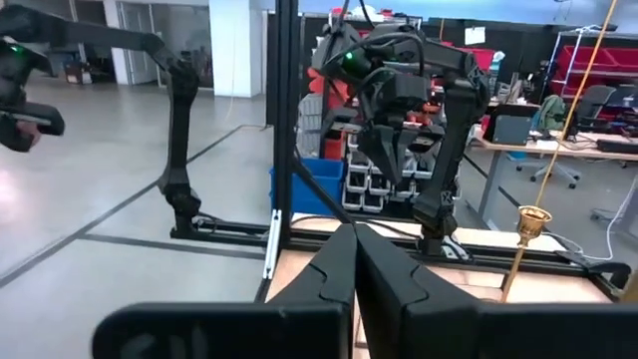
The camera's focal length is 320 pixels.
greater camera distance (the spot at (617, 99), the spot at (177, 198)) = The spot at (617, 99).
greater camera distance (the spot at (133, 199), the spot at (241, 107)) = The spot at (241, 107).
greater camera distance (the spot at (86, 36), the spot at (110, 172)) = The spot at (110, 172).
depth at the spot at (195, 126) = 4.8 meters.
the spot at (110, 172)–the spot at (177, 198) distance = 3.1 meters.
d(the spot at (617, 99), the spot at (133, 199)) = 5.3 meters.
